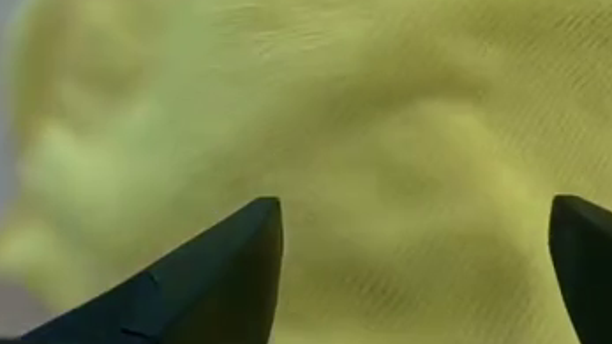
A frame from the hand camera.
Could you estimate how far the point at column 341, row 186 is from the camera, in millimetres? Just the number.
117
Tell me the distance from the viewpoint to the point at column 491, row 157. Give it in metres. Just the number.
0.116
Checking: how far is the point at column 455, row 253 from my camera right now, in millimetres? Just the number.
117
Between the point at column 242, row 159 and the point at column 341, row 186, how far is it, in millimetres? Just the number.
21
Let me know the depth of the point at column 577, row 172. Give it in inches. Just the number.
4.7
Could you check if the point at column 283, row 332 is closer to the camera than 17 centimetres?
yes
